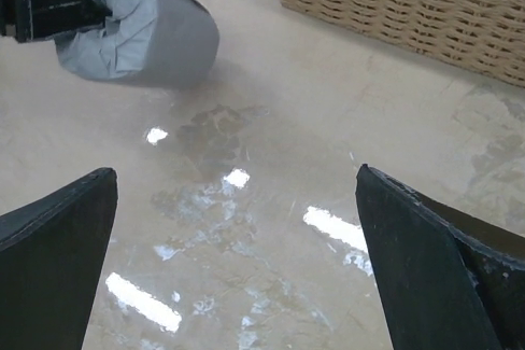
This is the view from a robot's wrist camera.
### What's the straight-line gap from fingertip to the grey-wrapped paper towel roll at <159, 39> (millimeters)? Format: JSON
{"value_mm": 219}

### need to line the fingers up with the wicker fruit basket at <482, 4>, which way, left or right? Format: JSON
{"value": "right"}

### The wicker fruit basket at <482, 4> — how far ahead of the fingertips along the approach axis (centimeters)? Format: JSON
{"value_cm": 23.7}

